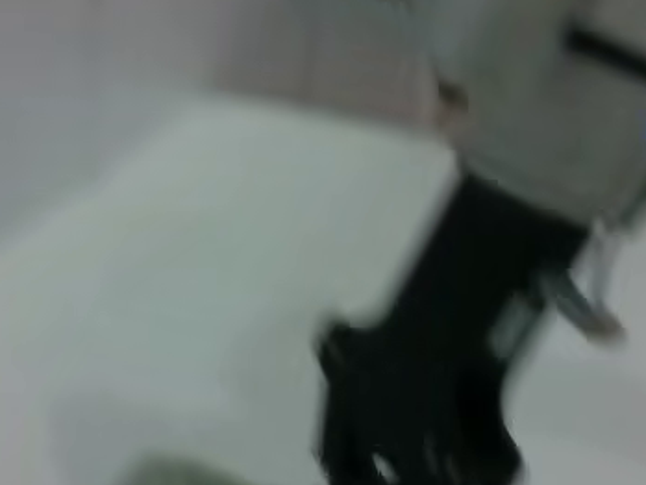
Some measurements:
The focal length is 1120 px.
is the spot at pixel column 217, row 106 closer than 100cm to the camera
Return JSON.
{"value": true}
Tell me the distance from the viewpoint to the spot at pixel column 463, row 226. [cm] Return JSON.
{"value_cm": 30.3}
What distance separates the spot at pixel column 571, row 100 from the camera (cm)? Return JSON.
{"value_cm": 27.5}
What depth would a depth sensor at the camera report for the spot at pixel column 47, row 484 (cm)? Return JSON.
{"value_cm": 41.9}
